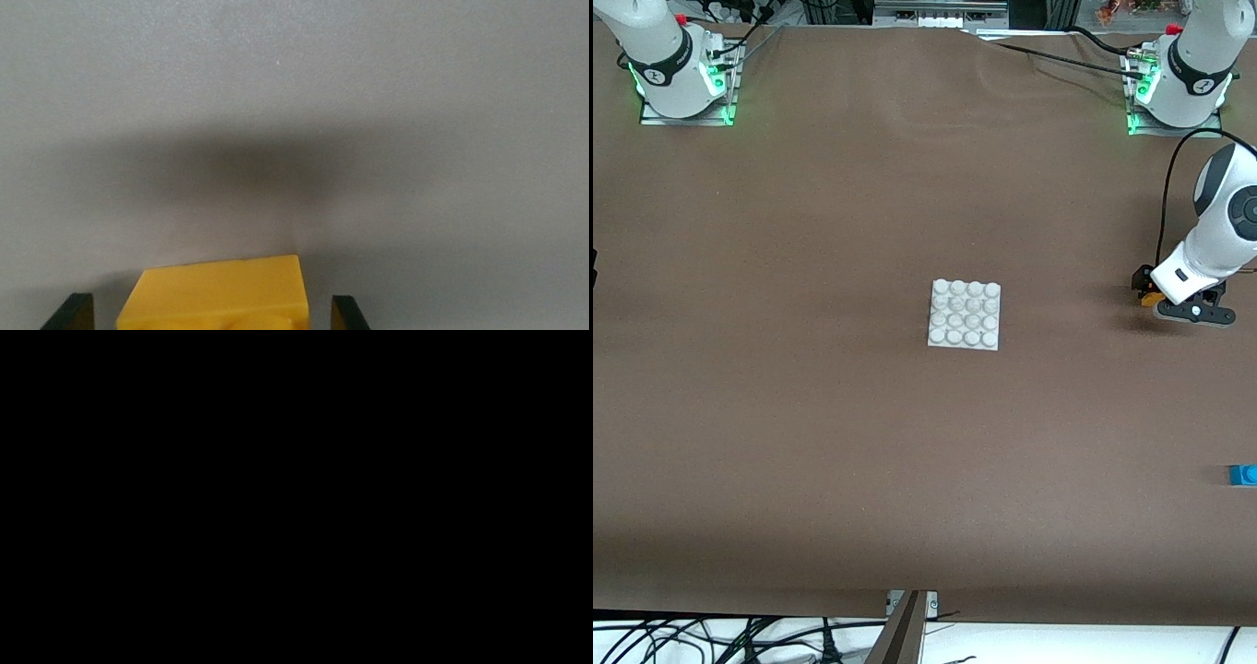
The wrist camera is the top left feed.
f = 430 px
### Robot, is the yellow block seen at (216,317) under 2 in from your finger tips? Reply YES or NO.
YES

